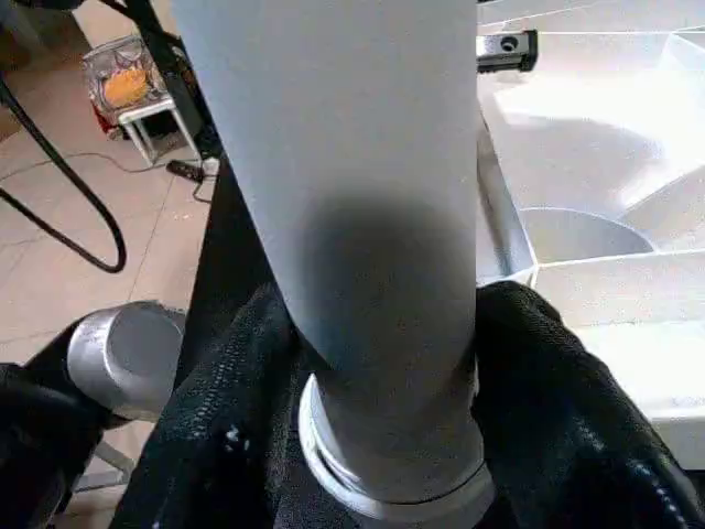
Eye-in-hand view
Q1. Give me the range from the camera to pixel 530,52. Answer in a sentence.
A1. The camera is 22.2 cm from pixel 530,52.

